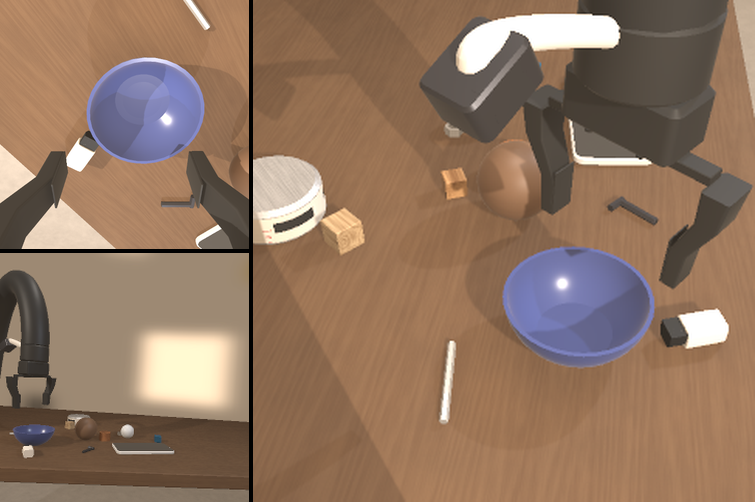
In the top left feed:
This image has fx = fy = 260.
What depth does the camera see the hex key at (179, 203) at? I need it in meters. ~0.330 meters.
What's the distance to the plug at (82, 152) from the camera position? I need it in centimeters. ~27.4 centimeters.
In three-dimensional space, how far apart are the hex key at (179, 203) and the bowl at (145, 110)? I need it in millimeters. ~139 millimeters.
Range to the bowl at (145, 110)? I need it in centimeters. ~26.7 centimeters.
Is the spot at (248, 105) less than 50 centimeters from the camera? Yep.
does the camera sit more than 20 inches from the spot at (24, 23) Nope.
